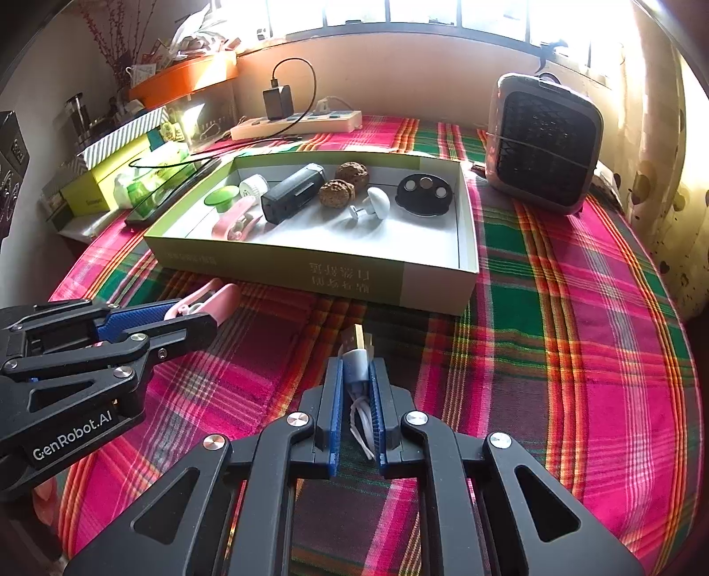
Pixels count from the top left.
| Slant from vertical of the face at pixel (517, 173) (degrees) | 3 |
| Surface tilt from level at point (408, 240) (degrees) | 2 |
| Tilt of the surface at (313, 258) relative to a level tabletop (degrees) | 87 |
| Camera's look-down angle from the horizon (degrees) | 48 |
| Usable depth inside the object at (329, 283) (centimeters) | 3.5 |
